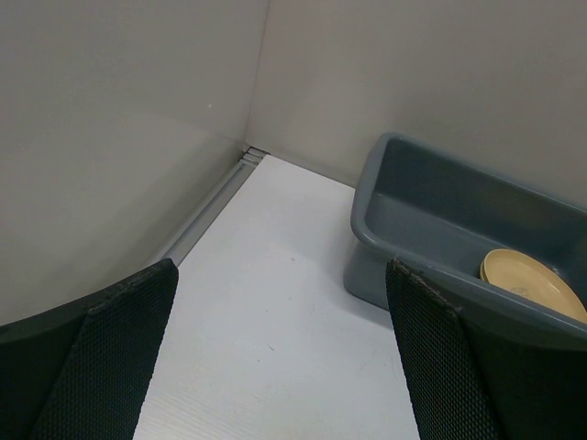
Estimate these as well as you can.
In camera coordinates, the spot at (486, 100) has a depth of 65.2 centimeters.
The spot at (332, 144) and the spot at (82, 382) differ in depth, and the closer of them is the spot at (82, 382).
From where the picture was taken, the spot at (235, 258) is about 57.7 centimeters away.
